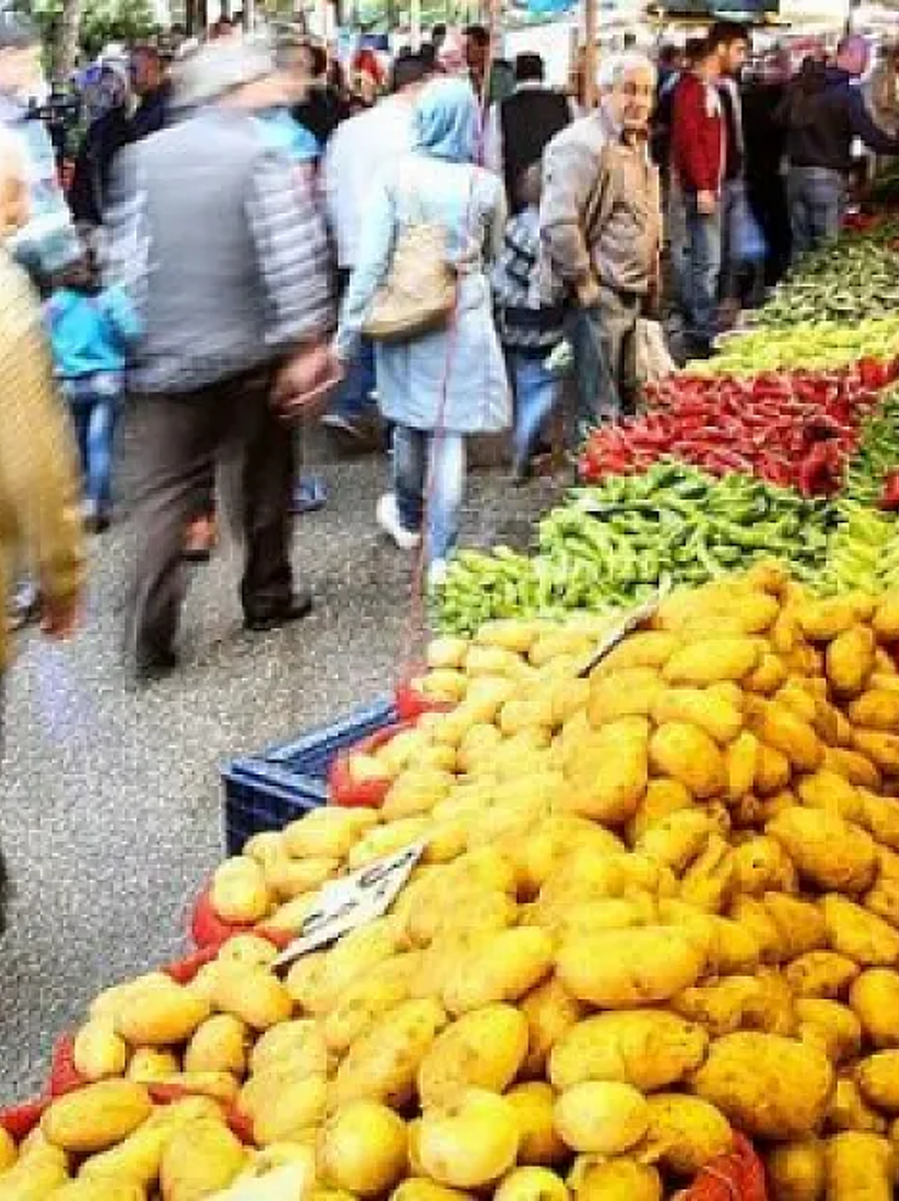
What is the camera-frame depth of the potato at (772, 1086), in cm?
218.9
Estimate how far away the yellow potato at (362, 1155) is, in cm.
208.4
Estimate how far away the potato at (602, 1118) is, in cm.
204.9
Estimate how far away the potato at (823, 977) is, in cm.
260.8
